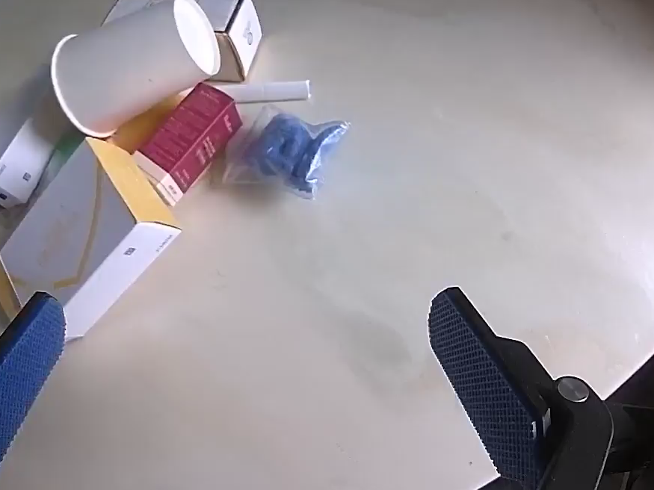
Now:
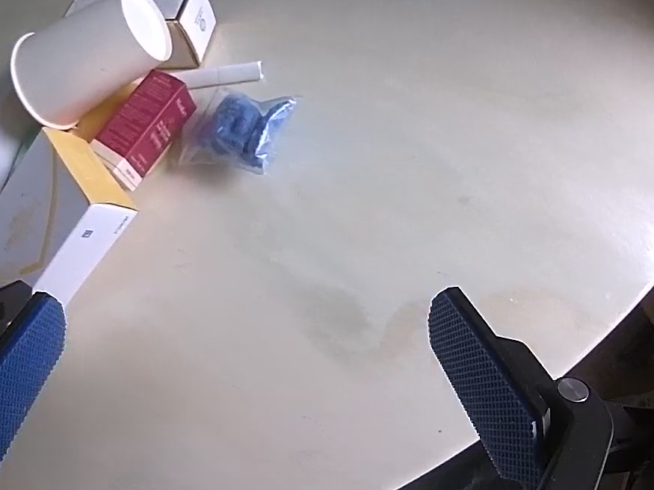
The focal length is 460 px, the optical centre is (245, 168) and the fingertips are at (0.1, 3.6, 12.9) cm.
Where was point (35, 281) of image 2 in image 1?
[69, 296]
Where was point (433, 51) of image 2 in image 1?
[478, 81]
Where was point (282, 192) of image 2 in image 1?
[327, 218]
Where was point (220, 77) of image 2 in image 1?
[266, 93]
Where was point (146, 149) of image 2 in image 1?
[190, 164]
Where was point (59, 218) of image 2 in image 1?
[101, 234]
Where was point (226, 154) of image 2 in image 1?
[274, 175]
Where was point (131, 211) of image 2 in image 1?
[176, 230]
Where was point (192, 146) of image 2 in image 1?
[237, 165]
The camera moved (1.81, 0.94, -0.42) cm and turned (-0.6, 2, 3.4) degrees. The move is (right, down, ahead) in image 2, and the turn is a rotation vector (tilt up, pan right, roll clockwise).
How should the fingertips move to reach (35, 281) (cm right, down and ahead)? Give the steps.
In image 1: (69, 296)
Lens distortion: too large to triangulate
Depth by eye ≈ 22.3 cm
Right of the camera ≈ -11.3 cm
Down from the camera ≈ 6.1 cm
From the fingertips = (right, down, depth) - fingertips = (-11.3, 6.1, 22.3) - (0.1, 3.6, 12.9) = (-11.4, 2.5, 9.4) cm
Would the fingertips close on that exact spot? no
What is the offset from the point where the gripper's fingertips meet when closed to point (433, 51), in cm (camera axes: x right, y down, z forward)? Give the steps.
In image 1: (478, 81)
Lens distortion: too large to triangulate
Depth by eye ≈ 29.9 cm
Right of the camera ≈ 13.3 cm
Down from the camera ≈ -8.3 cm
From the fingertips = (right, down, depth) - fingertips = (13.3, -8.3, 29.9) - (0.1, 3.6, 12.9) = (13.2, -11.9, 17.0) cm
Would the fingertips close on that exact spot? no
